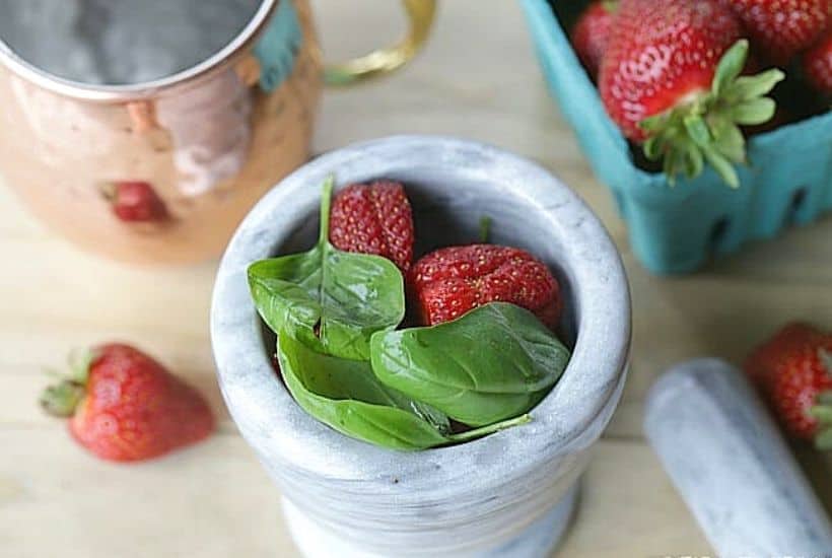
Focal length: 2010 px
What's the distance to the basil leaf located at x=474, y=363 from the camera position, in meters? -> Roughly 0.438 meters.
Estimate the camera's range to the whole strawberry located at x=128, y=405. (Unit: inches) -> Roughly 20.5 inches.
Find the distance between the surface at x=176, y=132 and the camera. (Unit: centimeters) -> Roughly 50.6 centimeters.
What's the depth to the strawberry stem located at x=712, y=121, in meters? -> Roughly 0.505 meters.
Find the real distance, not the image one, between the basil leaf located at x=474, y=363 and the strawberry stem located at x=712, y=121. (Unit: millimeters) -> Roughly 108 millimeters.
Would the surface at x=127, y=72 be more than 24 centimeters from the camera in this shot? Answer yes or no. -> Yes.
